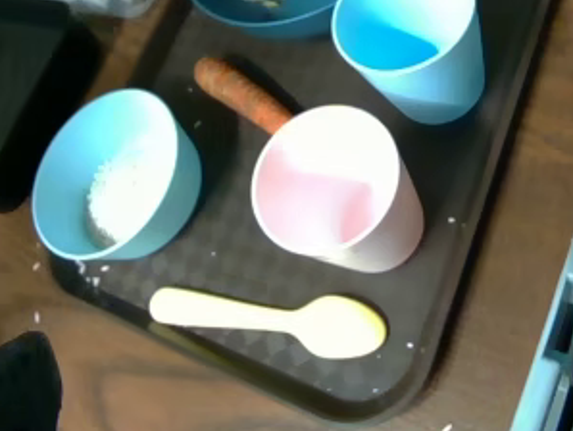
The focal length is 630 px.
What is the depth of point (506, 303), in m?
0.33
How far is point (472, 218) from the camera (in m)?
0.35
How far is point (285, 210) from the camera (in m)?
0.32
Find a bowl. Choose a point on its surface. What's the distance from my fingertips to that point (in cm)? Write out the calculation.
Where the fingertips would meet: pixel (352, 384), depth ≈ 9.5 cm
Bowl: pixel (125, 122), depth ≈ 44.2 cm
Forward = object depth − fingertip depth = 44.2 − 9.5 = 34.7 cm
Right of the fingertips ≈ -16.1 cm
Down from the fingertips ≈ -5.8 cm
Distance = √(forward² + right² + down²) = √(34.7² + (-16.1)² + (-5.8)²) = 38.7 cm
